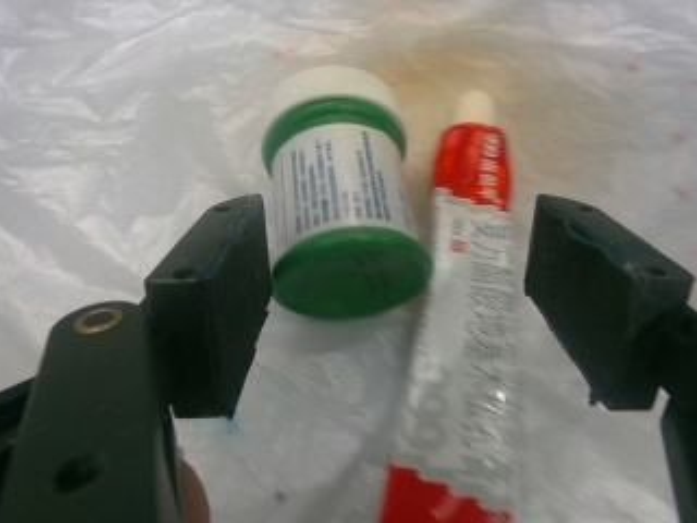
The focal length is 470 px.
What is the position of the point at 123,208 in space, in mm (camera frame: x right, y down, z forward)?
(-65, -16, 141)

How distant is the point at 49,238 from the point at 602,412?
0.508 ft

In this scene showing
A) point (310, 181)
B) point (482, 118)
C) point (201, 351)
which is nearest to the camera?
point (201, 351)

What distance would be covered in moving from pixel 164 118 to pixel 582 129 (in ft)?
0.48

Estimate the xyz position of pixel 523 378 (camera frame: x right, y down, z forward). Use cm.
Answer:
(4.5, 3.0, 11.9)

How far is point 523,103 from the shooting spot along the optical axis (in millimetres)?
170

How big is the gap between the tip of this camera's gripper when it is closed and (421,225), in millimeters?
36

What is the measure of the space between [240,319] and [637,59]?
0.19 metres

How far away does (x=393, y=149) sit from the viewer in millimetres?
120

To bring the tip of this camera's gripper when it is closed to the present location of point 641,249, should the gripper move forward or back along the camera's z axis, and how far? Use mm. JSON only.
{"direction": "back", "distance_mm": 32}

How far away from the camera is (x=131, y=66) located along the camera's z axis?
172mm

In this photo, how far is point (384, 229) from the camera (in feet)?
0.33

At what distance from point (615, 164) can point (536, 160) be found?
0.091ft

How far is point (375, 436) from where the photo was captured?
111 millimetres

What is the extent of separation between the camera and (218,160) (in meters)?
0.15

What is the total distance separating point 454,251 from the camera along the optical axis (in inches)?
4.89

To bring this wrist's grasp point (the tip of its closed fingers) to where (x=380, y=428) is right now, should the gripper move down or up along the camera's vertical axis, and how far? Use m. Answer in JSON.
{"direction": "down", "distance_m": 0.044}

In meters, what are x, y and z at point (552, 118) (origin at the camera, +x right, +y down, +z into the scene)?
(0.074, -0.052, 0.167)

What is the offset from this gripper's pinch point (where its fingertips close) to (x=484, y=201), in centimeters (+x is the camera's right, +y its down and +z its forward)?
(2.7, -1.2, 2.4)

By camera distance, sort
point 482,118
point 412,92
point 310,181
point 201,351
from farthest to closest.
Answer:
point 412,92
point 482,118
point 310,181
point 201,351

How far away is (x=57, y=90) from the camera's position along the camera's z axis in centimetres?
16.4

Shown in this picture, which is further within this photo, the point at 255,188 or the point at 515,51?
the point at 515,51

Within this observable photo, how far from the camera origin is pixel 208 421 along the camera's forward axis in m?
0.11

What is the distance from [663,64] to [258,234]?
189 millimetres

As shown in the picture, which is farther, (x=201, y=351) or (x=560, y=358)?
(x=560, y=358)

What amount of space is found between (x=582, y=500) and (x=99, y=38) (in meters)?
0.21
